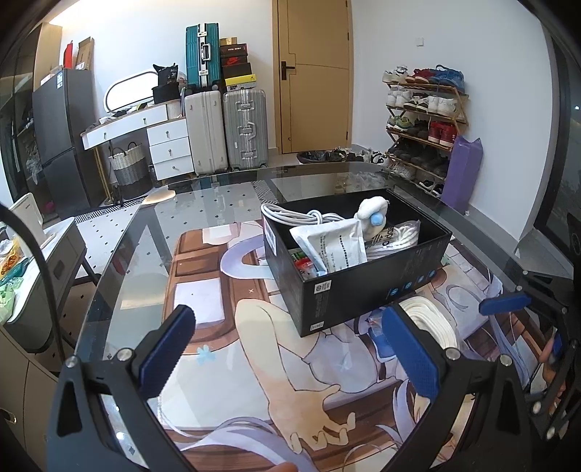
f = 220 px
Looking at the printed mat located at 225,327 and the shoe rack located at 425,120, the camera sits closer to the printed mat.
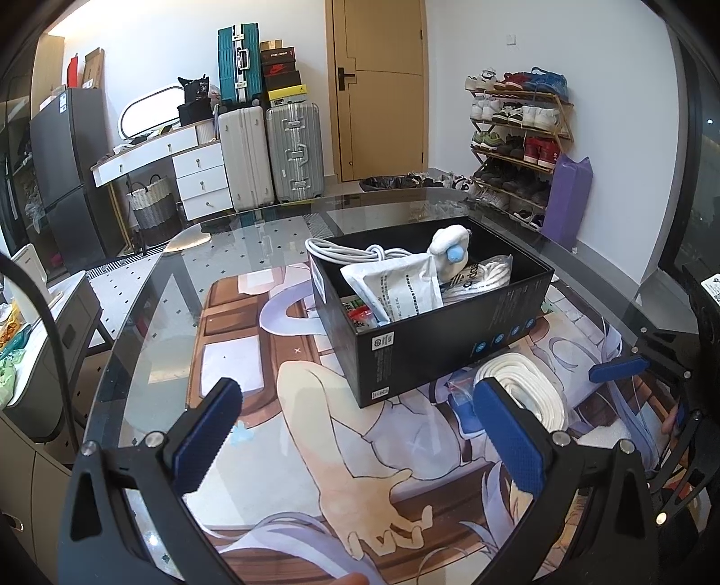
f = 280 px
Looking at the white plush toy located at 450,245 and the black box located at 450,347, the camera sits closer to the black box.
